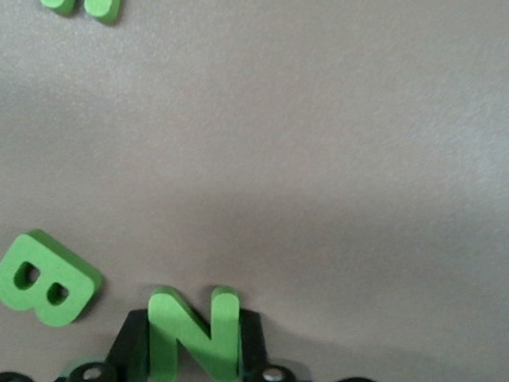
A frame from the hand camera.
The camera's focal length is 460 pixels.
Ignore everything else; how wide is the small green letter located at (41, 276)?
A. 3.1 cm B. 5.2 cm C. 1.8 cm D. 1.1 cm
A.
